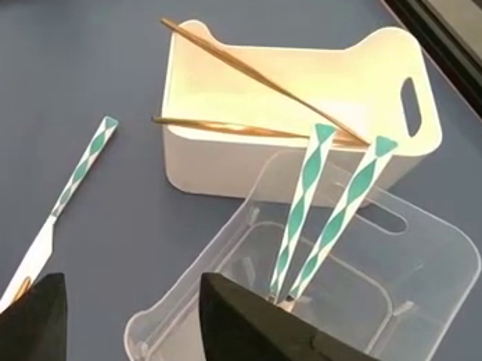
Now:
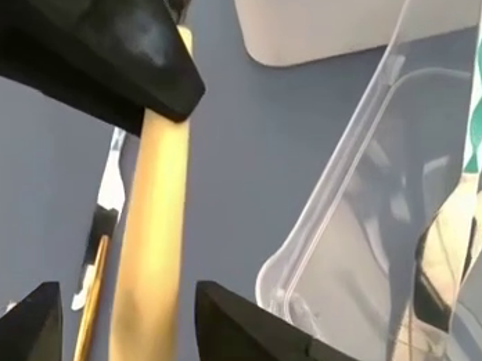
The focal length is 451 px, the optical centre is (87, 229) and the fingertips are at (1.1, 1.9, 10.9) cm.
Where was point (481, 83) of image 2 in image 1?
[287, 237]
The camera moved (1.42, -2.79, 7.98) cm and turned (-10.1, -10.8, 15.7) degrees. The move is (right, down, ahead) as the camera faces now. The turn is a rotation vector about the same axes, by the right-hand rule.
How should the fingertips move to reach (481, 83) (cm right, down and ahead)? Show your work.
Match in image 1: (287, 237)
Lens distortion: small
Corrected for the turn = (287, 237) rotated by (10.1, 10.8, -15.7) degrees = (387, 79)
Parallax in x = 387 − 481 = -94 px
Pixels from centre = 387 − 87 = 300 px
Depth = (focal length × move right − pixels from centre × move ahead) / parallax = (451 × 1.42 − 300 × 7.98) / (-94) = (640.42 − 2394) / (-94) = -1753.58 / (-94) = 18.7 cm
Right of the camera ≈ 16.6 cm
Down from the camera ≈ -6.1 cm
Offset = (right, down, depth) − fingertips = (16.6, -6.1, 18.7) − (1.1, 1.9, 10.9) = (15.5, -8.0, 7.8) cm
Between the fingers? no
